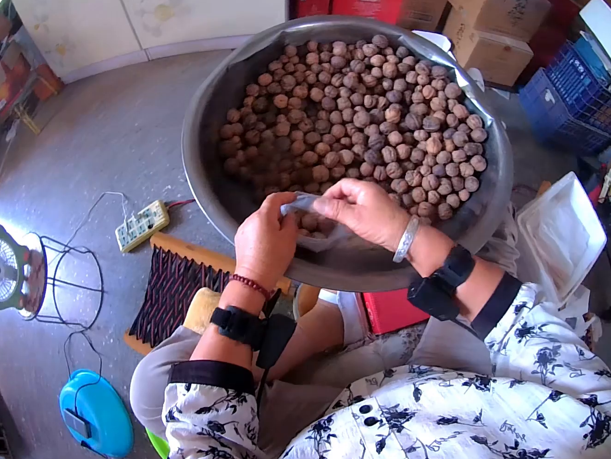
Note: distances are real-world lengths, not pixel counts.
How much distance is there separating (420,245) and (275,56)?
573 millimetres

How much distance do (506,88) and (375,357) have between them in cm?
152.0

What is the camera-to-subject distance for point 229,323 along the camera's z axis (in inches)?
11.96

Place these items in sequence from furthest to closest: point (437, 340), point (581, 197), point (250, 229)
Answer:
point (581, 197)
point (437, 340)
point (250, 229)

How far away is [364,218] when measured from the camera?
1.095 feet

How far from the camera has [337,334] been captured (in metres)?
0.54

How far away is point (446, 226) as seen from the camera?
21.24 inches

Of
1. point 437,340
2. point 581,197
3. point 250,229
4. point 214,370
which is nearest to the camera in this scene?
point 214,370

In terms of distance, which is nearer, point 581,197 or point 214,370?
point 214,370

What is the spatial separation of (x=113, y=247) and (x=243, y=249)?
87.3 centimetres

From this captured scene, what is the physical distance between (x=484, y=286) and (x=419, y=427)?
0.615 ft

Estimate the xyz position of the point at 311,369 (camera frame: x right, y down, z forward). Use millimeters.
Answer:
(5, 271, 507)

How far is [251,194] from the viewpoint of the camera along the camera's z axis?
1.842 ft

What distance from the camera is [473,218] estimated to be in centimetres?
49.4

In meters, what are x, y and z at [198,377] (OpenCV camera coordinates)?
(-0.125, 0.166, 0.276)

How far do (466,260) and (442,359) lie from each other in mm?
238

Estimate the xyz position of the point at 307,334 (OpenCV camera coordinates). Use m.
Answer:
(0.000, 0.202, 0.522)

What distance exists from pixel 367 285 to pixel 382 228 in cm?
10.8

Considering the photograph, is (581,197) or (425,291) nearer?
(425,291)

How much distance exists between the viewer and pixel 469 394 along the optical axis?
0.22m

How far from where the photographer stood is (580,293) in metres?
0.50

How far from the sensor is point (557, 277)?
1.540ft

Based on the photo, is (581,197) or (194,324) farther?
(581,197)
